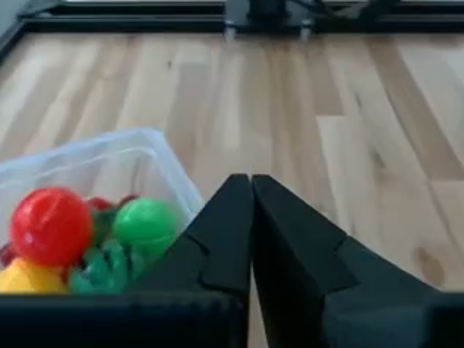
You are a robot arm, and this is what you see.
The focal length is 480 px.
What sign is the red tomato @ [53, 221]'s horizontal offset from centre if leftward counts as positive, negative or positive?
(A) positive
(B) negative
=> A
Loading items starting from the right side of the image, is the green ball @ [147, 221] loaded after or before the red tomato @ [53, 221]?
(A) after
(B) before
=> B
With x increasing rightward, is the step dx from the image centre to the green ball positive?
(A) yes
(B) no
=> B
